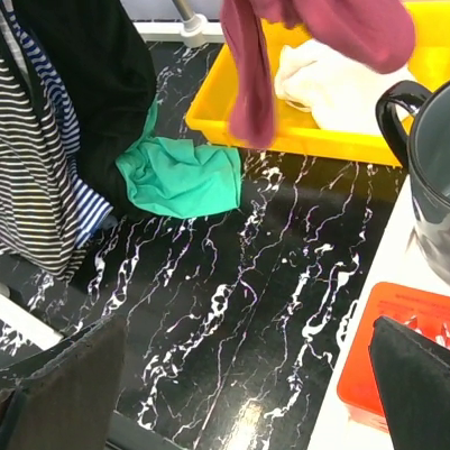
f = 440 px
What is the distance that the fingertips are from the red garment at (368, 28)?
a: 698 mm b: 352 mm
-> b: 352 mm
